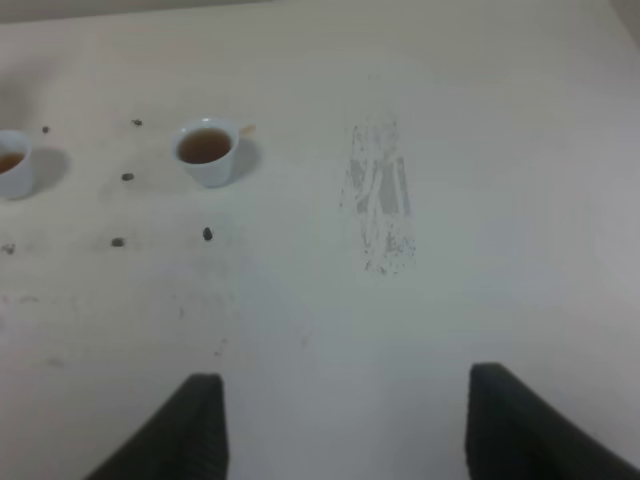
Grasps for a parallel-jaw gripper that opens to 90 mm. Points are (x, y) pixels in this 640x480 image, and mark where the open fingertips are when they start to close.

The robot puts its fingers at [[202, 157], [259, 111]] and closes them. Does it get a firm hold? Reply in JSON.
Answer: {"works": false, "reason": "finger_hits_object"}

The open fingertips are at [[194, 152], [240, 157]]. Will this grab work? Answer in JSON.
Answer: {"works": false, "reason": "too_narrow"}

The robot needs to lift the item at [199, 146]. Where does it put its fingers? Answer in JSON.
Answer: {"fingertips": [[165, 178], [257, 154]]}

